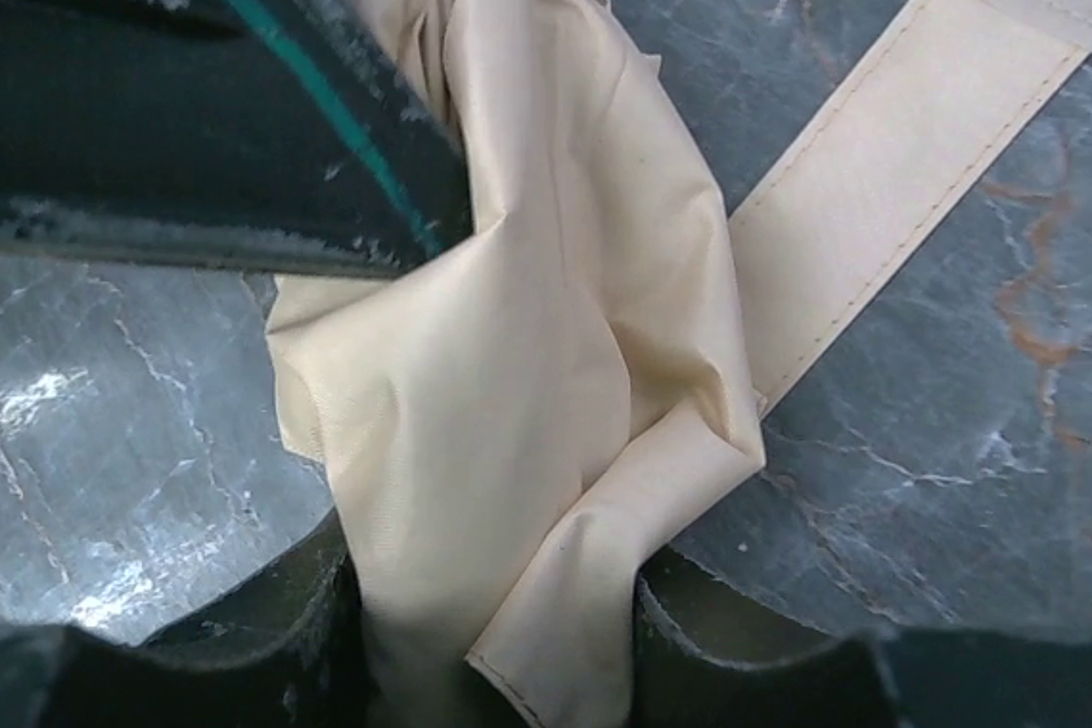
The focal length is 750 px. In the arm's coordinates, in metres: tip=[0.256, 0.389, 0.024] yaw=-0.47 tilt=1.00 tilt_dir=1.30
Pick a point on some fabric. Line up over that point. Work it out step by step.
Fabric: pixel (523, 410)
Where the gripper would land: (505, 485)
Gap right in the picture: about 0.022 m
Gap up in the picture: about 0.011 m
Picture right, in the arm's axes = (cos(yaw), sin(yaw)) = (cos(-0.47), sin(-0.47)) = (0.892, -0.453)
Picture up, in the arm's axes = (-sin(yaw), cos(yaw)) = (0.453, 0.892)
Move = gap right * picture right + gap up * picture up = 0.022 * (0.892, -0.453) + 0.011 * (0.453, 0.892) = (0.025, 0.000) m
Target = tip + move = (0.256, 0.389) + (0.025, 0.000) = (0.281, 0.389) m
Distance to move = sqrt(0.025^2 + 0.000^2) = 0.025 m
Already lined up (within 0.02 m)? 0.025 >= 0.02, so no
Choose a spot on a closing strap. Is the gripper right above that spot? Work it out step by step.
Closing strap: pixel (1012, 12)
Where the gripper would land: (505, 485)
Gap right in the picture: about 0.098 m
Gap up in the picture: about 0.085 m
Picture right, in the arm's axes = (cos(yaw), sin(yaw)) = (cos(-0.47), sin(-0.47)) = (0.892, -0.453)
Picture up, in the arm's axes = (-sin(yaw), cos(yaw)) = (0.453, 0.892)
Move = gap right * picture right + gap up * picture up = 0.098 * (0.892, -0.453) + 0.085 * (0.453, 0.892) = (0.126, 0.031) m
Target = tip + move = (0.256, 0.389) + (0.126, 0.031) = (0.382, 0.420) m
Distance to move = sqrt(0.126^2 + 0.031^2) = 0.130 m
Lined up (within 0.02 m)? 0.130 >= 0.02, so no
